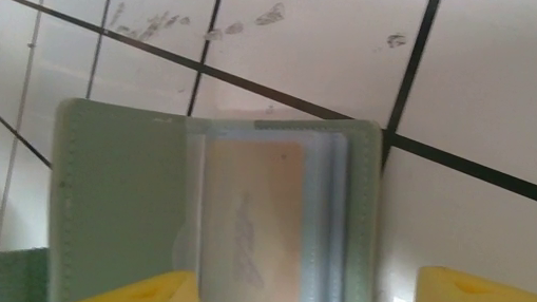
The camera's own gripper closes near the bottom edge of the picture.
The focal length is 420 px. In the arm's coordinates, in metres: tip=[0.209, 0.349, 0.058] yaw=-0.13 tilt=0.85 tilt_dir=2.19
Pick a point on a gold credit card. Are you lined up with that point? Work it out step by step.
Gold credit card: at (251, 219)
Spot straight below the gripper: (399, 259)
Offset right in the picture ≈ -0.054 m
Offset up in the picture ≈ 0.011 m
Picture right, in the arm's axes = (cos(yaw), sin(yaw)) = (cos(-0.13), sin(-0.13)) = (0.992, -0.130)
Picture up, in the arm's axes = (-sin(yaw), cos(yaw)) = (0.130, 0.992)
Move = offset right × picture right + offset up × picture up = -0.054 × (0.992, -0.130) + 0.011 × (0.130, 0.992) = (-0.052, 0.018) m
New position = tip + move = (0.209, 0.349) + (-0.052, 0.018) = (0.157, 0.367) m
Distance to move = √((-0.052)² + 0.018²) = 0.055 m
Lined up (within 0.02 m)? 0.055 ≥ 0.02, so no
